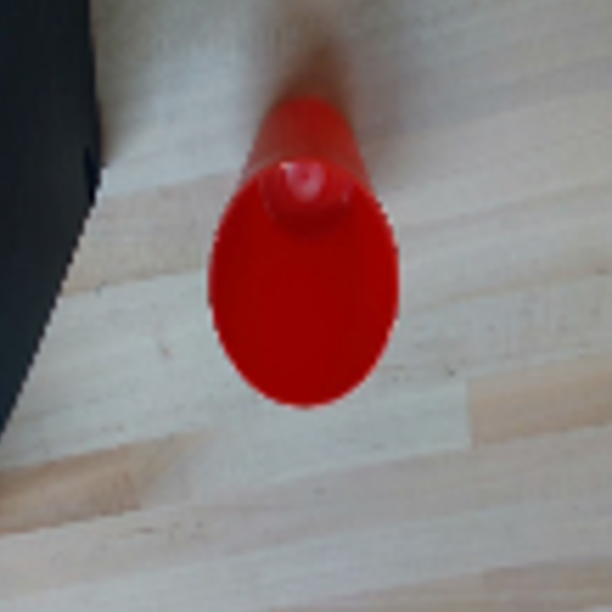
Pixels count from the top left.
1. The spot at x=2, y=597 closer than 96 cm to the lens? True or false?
true
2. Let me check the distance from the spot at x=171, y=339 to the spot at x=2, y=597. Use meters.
approx. 0.172 m
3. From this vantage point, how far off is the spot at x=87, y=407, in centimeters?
approx. 36.9 cm
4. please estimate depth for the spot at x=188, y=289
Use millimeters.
approx. 345 mm
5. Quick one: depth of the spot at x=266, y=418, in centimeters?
approx. 37.5 cm
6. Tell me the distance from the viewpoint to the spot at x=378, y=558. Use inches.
approx. 16.1 in
